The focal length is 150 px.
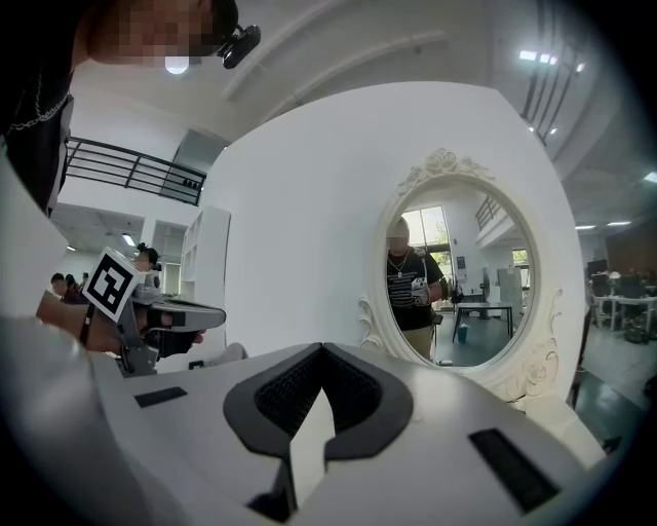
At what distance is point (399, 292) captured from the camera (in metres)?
0.440

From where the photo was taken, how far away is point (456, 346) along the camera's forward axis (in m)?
0.336

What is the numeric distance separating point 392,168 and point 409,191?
0.459ft

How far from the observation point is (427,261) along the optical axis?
41.3cm

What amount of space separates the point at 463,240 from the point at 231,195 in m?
1.786

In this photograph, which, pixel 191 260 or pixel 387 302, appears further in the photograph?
pixel 191 260

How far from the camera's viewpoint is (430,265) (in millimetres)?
409

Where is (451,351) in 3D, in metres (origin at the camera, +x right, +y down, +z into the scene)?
(0.366, 0.250, 0.341)

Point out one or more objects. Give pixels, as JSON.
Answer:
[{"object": "mirror", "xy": [461, 271]}]

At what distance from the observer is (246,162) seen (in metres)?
1.272

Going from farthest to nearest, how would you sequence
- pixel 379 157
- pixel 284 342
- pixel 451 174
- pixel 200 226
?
1. pixel 200 226
2. pixel 284 342
3. pixel 379 157
4. pixel 451 174

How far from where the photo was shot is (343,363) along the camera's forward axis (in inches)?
3.29

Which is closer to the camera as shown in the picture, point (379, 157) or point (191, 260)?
point (379, 157)

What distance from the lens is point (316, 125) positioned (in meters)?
0.751

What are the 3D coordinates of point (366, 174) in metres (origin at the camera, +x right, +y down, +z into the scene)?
(0.162, -0.351, 0.535)

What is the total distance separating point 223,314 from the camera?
194 mm

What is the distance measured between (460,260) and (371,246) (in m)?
0.276

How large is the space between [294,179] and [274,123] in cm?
95.4
